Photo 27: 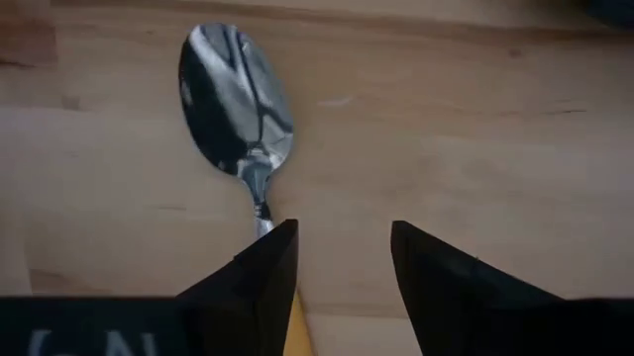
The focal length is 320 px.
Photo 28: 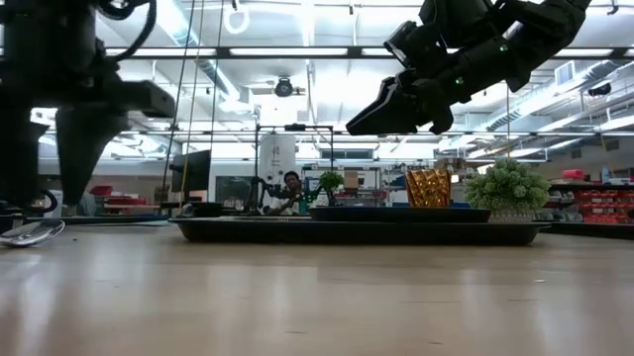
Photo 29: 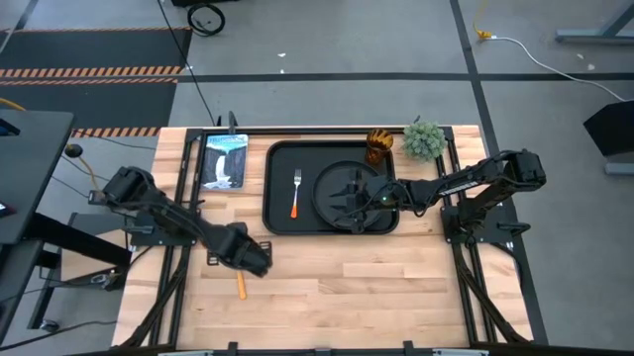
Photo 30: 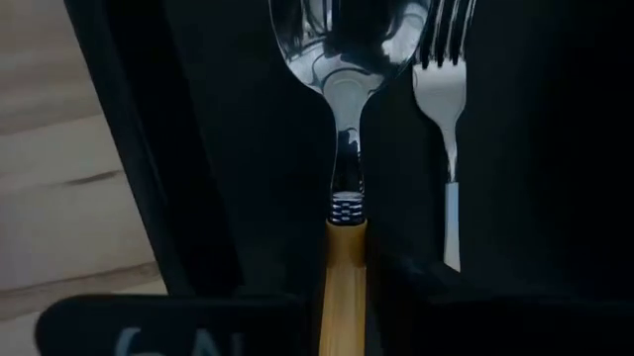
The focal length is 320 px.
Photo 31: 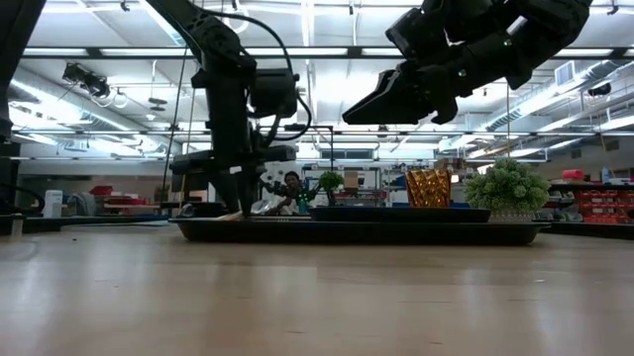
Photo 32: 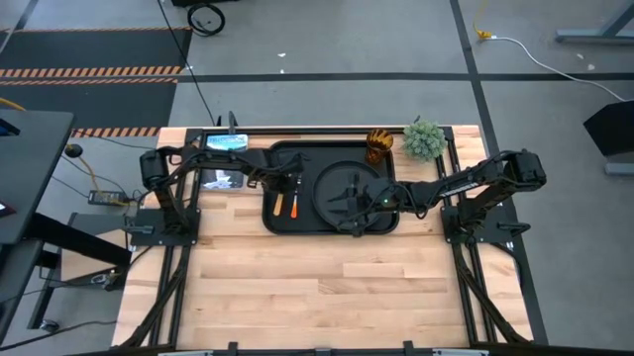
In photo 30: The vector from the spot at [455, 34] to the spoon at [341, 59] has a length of 4.9 centimeters.
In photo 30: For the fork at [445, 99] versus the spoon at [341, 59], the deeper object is the fork.
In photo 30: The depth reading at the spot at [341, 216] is 9.8 centimeters.
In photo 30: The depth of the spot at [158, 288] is 12.4 centimeters.
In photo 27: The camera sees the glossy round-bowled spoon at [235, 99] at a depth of 12.2 centimeters.
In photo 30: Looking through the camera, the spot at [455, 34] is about 11.7 centimeters away.
